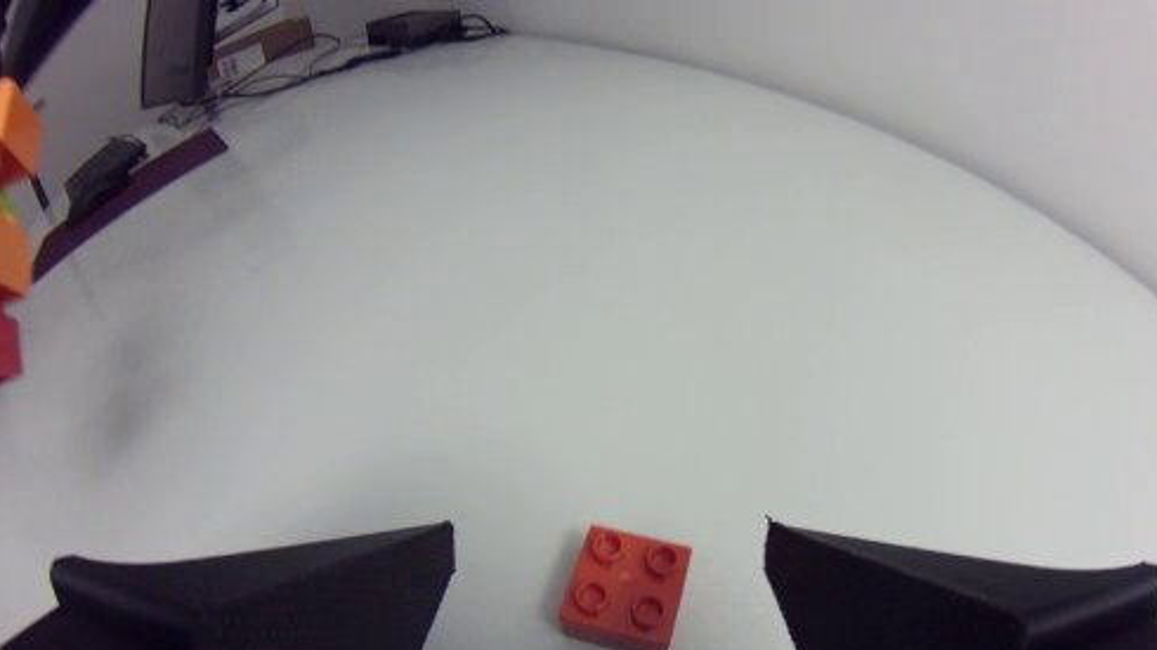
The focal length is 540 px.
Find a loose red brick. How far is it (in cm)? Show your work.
Position in the image: (626, 587)
Endpoints: (569, 577), (679, 604)
Apparent span = √((679 − 569)² + (604 − 577)²) = 113 px
Real span ≈ 3.2 cm
Depth = focal length × real span / apparent span = 540 × 3.2 / 113 = 15.3 cm
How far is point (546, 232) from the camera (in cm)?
30.4
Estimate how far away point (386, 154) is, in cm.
40.7
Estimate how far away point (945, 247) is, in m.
0.31
